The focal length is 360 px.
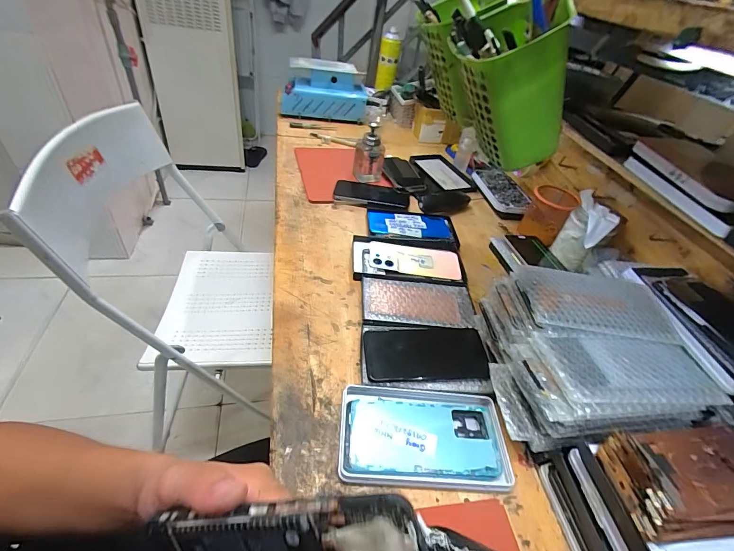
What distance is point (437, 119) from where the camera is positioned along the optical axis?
0.98m

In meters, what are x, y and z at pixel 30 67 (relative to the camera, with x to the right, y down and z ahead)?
(-0.978, -0.603, 1.035)

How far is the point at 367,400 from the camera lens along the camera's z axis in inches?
16.32

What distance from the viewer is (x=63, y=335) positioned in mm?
1161

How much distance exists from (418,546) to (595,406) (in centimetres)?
25.3

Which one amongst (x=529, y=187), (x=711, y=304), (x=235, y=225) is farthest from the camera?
(x=235, y=225)

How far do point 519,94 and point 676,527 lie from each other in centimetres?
36.9

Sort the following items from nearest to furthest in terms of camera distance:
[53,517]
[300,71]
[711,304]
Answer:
[53,517] < [711,304] < [300,71]

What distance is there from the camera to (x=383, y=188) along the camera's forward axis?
30.56 inches

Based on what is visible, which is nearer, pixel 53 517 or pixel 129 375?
pixel 53 517

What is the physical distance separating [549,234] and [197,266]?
0.85 meters

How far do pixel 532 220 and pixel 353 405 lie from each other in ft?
1.84

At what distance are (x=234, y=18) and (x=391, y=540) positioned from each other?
2.18 metres

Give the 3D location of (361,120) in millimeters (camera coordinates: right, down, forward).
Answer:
(-17, -451, 1038)

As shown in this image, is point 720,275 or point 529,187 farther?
point 529,187

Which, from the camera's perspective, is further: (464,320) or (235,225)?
(235,225)

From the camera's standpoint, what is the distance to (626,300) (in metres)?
0.42

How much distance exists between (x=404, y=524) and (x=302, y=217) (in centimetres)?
57.8

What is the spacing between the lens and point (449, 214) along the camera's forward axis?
0.75 metres

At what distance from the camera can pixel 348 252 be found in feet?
2.02

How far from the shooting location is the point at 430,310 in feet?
1.72

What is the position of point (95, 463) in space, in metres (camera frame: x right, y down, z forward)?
(-0.218, 0.151, 0.287)

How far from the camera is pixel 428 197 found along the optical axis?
71.6 cm
